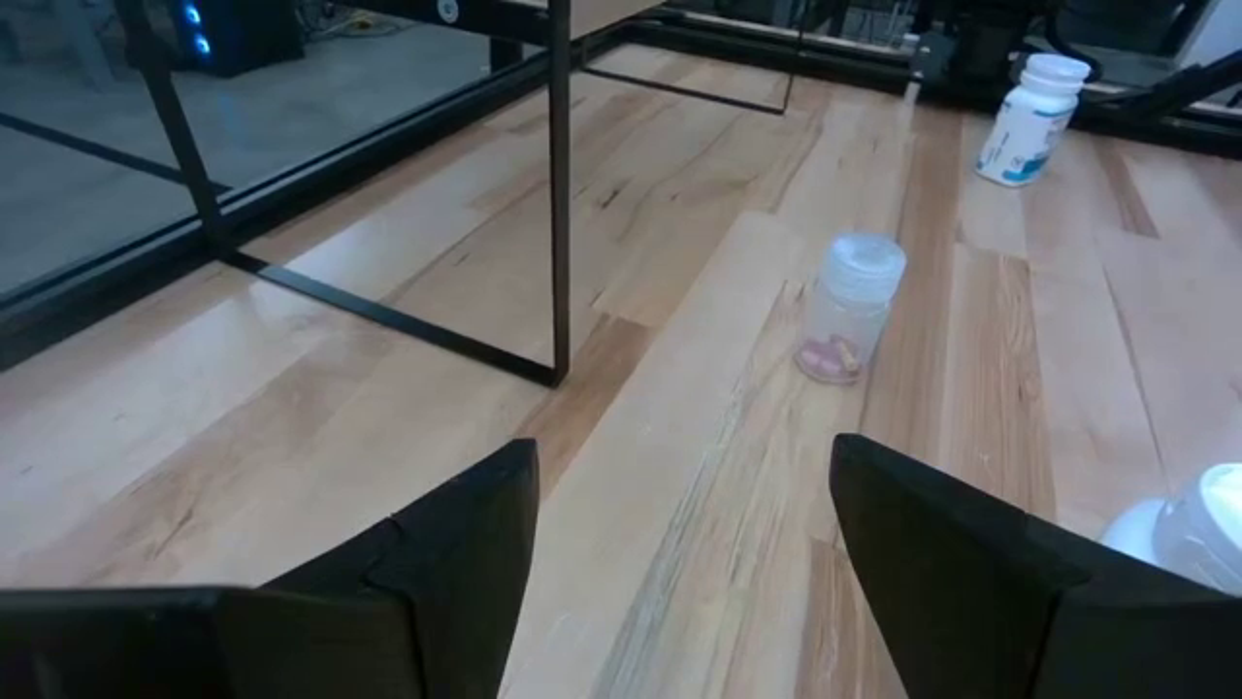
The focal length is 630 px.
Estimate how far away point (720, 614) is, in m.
0.199
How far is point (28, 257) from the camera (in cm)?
169.2
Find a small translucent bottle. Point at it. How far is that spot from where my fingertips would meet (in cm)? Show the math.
Where the fingertips would meet: at (685, 466), depth: about 11.0 cm
Small translucent bottle: at (864, 259), depth: about 25.9 cm
Forward = object depth - fingertip depth = 25.9 - 11.0 = 14.9 cm
Right of the fingertips: about 8.8 cm
Down from the fingertips: about -5.9 cm
Distance = sqrt(forward^2 + right^2 + down^2) = sqrt(14.9^2 + 8.8^2 + (-5.9)^2) = 18.3 cm
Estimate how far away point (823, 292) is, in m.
0.270
